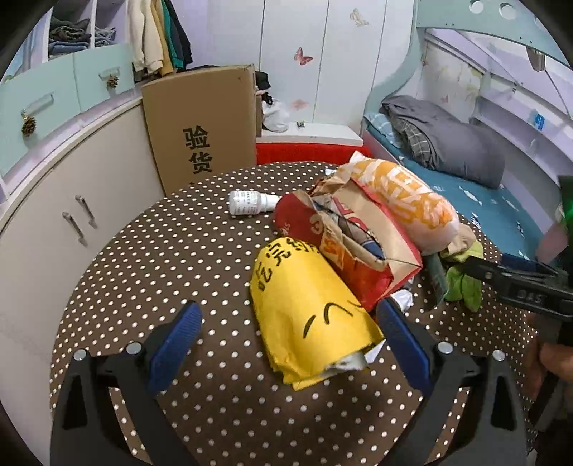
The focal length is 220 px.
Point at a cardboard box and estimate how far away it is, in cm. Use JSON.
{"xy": [200, 122], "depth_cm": 71.4}
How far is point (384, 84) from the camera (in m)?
1.176
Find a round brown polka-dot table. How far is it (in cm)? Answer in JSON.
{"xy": [187, 258], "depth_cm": 18.4}
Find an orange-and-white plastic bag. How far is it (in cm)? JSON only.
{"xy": [404, 200], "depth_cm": 15.4}
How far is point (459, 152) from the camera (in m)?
0.895
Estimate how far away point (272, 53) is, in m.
1.024
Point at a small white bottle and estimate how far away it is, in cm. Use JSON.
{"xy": [250, 202], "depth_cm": 21.0}
